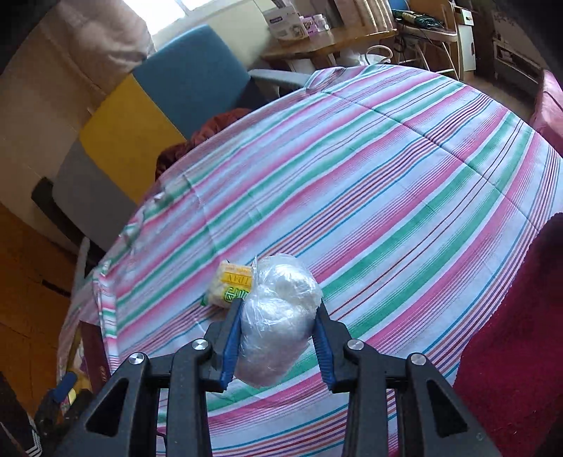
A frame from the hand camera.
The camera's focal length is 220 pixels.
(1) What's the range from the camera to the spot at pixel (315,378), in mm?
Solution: The camera is 156 mm from the spot at pixel (315,378).
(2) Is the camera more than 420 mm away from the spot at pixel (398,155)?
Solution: no
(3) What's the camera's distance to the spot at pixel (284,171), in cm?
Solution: Depth: 29.5 cm.
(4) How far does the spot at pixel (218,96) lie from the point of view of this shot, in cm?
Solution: Estimated at 69.7 cm.
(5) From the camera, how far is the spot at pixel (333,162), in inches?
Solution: The spot at pixel (333,162) sits about 10.4 in away.
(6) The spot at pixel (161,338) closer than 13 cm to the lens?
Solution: no
